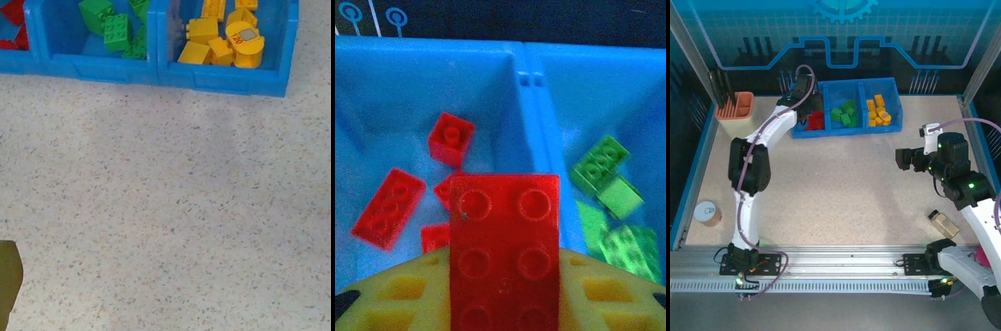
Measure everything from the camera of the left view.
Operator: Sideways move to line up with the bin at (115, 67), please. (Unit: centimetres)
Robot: Left 9.1 cm
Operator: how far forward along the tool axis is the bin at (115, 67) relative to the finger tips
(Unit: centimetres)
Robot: Approx. 34.5 cm
